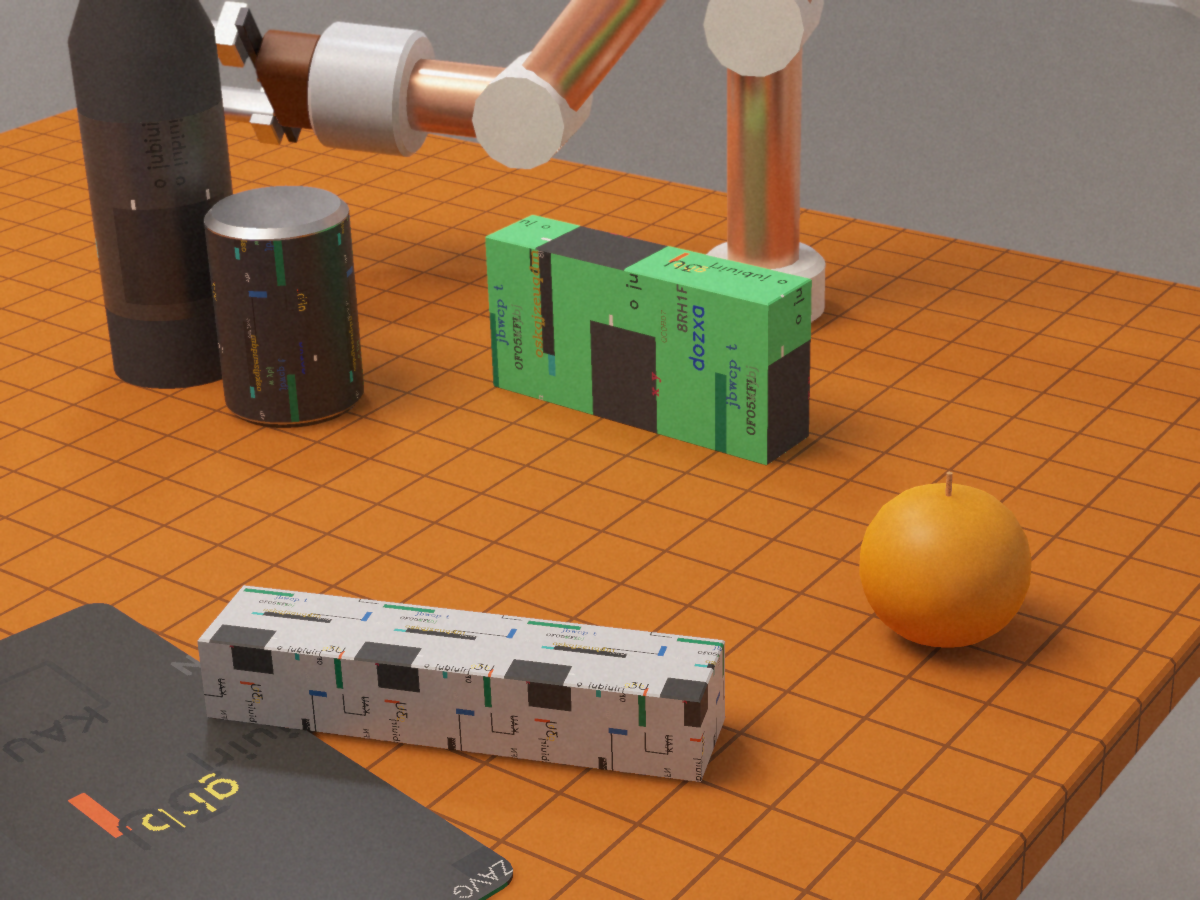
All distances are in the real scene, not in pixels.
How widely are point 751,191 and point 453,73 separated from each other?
186mm

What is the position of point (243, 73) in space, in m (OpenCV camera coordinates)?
(-0.808, -0.853, 4.740)

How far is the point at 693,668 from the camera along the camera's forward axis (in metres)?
0.80

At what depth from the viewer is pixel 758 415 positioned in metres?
1.03

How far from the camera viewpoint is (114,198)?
1.10 m

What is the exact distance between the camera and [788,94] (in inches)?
44.90

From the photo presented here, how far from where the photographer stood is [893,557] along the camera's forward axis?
85.1 centimetres

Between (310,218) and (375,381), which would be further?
(375,381)

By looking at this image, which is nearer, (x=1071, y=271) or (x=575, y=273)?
(x=575, y=273)

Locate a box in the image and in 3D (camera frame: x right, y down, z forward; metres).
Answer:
(467, 681), at (-0.051, 0.089, 0.800)

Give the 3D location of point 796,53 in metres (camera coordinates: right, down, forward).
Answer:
(0.104, -0.211, 1.112)

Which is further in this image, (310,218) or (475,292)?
(475,292)

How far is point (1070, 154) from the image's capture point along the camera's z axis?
4.06 m

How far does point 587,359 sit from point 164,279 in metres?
0.23

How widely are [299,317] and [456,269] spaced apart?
242 millimetres

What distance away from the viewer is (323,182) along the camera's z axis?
1.45 metres

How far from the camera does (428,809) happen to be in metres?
0.78

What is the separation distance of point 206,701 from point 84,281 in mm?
522
